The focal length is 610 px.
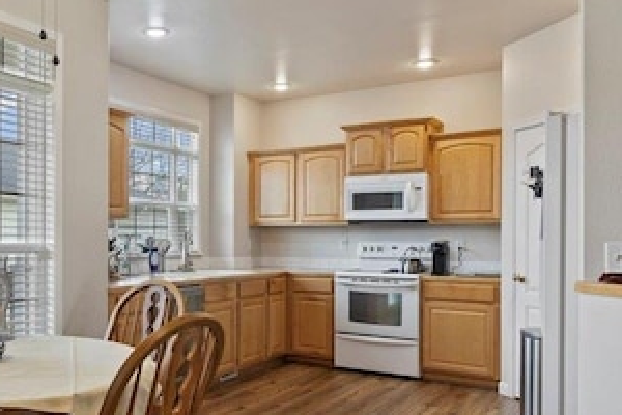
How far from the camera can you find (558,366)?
2.78 meters

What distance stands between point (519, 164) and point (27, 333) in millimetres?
3743

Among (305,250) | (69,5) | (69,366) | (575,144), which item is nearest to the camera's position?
(69,366)

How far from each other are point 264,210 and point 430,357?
7.36ft

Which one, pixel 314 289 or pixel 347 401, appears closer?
pixel 347 401

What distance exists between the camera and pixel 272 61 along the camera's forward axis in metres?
5.21

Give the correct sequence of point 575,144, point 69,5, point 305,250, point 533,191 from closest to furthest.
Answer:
point 575,144 < point 69,5 < point 533,191 < point 305,250

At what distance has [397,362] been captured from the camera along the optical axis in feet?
18.0

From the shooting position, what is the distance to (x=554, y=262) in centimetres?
287

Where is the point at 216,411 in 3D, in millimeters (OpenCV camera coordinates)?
(-688, 1466, 4231)

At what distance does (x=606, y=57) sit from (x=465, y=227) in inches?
135

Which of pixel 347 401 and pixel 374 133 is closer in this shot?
pixel 347 401

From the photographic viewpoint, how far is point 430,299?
5.44 m

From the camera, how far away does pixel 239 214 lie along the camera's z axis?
639cm

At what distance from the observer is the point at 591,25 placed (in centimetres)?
265

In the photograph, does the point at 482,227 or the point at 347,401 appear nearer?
the point at 347,401

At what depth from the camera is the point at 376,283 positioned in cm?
558

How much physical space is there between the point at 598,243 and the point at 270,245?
4.47 meters

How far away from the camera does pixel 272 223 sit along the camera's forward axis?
21.2 feet

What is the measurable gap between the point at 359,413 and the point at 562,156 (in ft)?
7.62

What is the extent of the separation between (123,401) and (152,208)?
159 inches

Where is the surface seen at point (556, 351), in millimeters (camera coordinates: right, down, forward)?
(1004, 619, 2799)

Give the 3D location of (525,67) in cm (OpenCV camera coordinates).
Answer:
(150, -101, 491)
